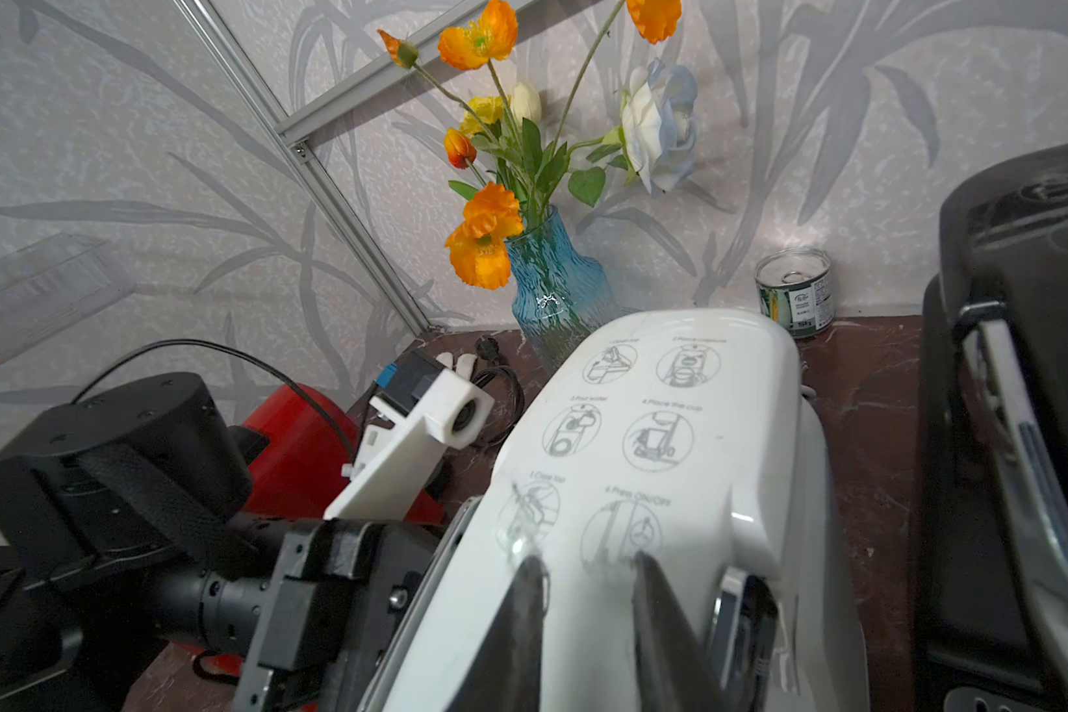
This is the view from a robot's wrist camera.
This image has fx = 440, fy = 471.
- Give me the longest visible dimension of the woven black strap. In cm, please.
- Somewhere around 7.5 cm.
